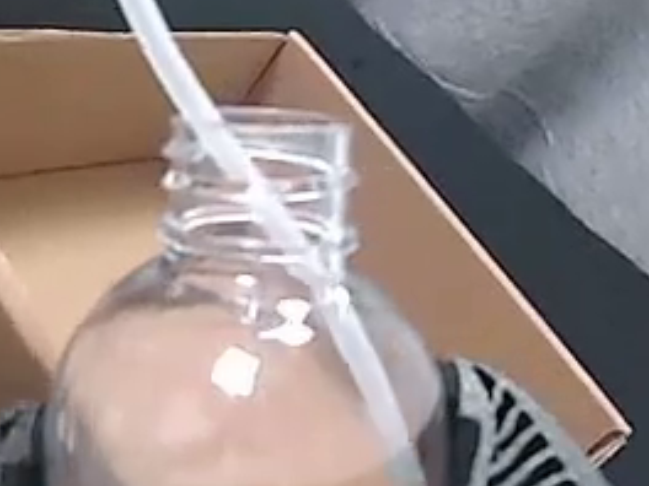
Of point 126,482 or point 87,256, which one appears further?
point 87,256

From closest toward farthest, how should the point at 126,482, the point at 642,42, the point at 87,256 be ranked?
the point at 126,482, the point at 87,256, the point at 642,42

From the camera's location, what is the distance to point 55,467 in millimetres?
117

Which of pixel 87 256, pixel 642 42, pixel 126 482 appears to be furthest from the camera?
pixel 642 42

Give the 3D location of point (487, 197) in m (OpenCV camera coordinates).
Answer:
(0.066, -0.019, 0.458)

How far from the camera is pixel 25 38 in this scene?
27.5 cm

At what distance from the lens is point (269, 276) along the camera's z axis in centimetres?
11.5

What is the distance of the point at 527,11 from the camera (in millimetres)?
482

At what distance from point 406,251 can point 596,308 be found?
0.499 feet

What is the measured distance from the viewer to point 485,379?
12.9cm

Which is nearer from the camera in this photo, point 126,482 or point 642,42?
point 126,482

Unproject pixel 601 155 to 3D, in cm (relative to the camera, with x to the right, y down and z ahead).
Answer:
(11.9, -3.8, 49.0)

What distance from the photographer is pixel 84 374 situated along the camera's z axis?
11.6 cm

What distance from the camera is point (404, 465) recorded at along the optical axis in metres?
0.115

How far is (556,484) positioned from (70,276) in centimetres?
20.8

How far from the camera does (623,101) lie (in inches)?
18.97

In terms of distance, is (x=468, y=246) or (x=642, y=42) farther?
(x=642, y=42)

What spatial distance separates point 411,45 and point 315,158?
0.402 metres

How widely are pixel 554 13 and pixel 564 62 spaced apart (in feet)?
0.072

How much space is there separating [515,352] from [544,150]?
0.699 ft

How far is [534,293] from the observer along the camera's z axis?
0.427 metres

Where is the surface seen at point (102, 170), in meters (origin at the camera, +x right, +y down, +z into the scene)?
(-0.066, -0.022, 0.330)

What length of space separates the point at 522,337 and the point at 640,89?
20.7cm
